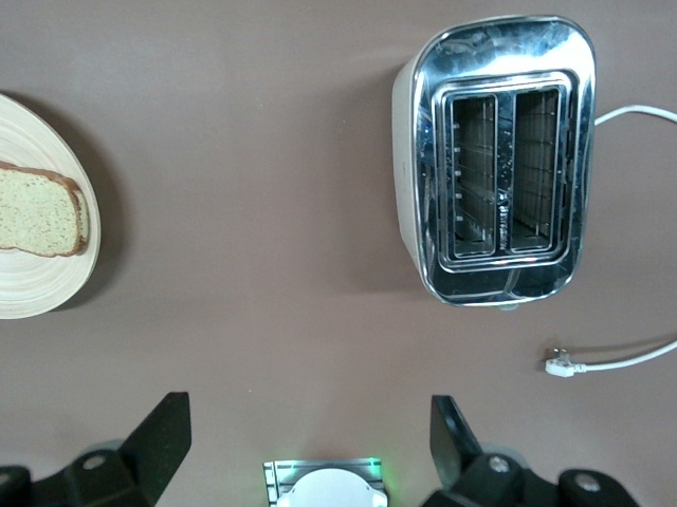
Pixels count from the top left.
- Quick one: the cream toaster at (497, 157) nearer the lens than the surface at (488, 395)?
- yep
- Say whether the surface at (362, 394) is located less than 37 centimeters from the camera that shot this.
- nope
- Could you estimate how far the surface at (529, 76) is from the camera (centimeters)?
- 32.6 centimeters
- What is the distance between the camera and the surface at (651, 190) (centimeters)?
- 53.8 centimeters
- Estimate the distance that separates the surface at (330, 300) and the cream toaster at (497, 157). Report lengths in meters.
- 0.318 meters
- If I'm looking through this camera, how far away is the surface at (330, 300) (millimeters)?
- 588 millimeters
